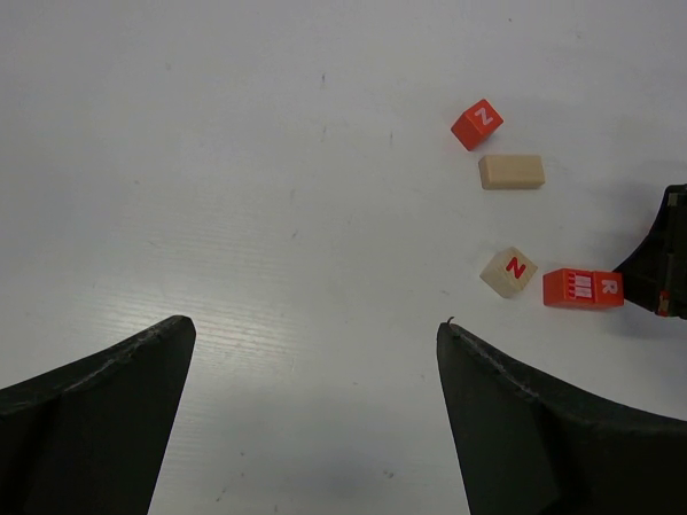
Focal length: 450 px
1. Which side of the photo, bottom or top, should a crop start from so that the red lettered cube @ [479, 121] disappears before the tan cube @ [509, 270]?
top
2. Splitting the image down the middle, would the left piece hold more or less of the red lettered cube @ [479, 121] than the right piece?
less
